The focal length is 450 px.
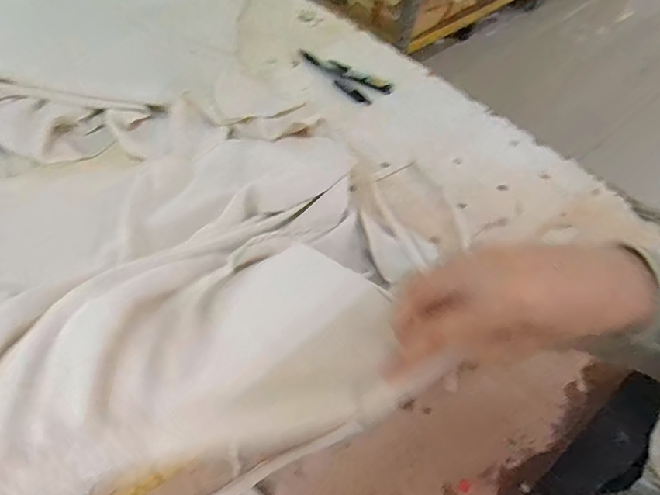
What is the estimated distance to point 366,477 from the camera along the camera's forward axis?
33.2 cm

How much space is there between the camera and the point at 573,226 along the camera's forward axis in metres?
0.467

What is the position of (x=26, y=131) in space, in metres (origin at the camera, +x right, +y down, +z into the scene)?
(-0.344, -0.132, 0.482)

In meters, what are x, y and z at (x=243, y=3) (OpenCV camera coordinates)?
(-0.131, -0.369, 0.669)

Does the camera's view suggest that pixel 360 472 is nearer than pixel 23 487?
No

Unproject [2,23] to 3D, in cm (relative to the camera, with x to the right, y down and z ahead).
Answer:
(-41.7, -28.6, 53.8)

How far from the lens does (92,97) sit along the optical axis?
1.637ft

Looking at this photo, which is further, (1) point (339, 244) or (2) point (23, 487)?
(1) point (339, 244)

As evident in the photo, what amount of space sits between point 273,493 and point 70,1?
657mm

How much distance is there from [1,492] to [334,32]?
2.053 ft

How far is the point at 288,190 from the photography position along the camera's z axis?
0.432 m

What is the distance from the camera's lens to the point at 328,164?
449 mm

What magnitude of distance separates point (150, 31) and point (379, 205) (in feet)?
1.317

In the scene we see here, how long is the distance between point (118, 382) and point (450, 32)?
7.134 ft

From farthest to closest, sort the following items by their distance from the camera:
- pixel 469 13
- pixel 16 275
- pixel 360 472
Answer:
pixel 469 13 > pixel 16 275 > pixel 360 472

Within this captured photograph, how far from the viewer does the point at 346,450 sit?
1.110ft

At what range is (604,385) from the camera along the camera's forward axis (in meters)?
0.381

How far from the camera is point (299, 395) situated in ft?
0.835

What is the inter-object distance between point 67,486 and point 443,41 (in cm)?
228.4

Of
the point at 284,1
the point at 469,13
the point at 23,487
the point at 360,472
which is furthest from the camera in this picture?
the point at 469,13

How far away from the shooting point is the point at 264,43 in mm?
632

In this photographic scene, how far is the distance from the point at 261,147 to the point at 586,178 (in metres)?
0.356

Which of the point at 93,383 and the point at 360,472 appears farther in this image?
the point at 360,472
